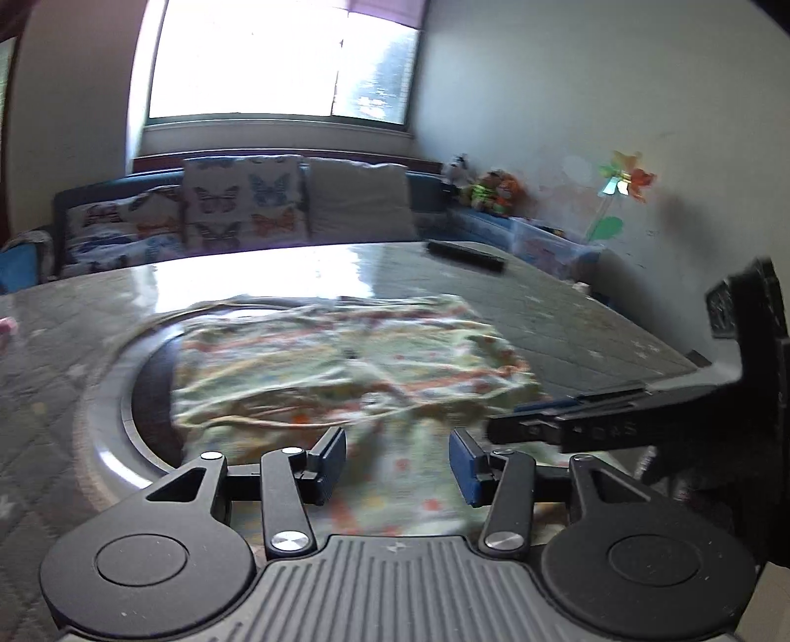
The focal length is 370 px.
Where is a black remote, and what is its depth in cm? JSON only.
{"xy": [440, 248], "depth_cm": 70.6}
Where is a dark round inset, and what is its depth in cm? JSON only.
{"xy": [163, 558], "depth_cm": 4.5}
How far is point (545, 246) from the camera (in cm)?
159.6
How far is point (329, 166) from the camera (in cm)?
174.9
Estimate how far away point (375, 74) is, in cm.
238.4
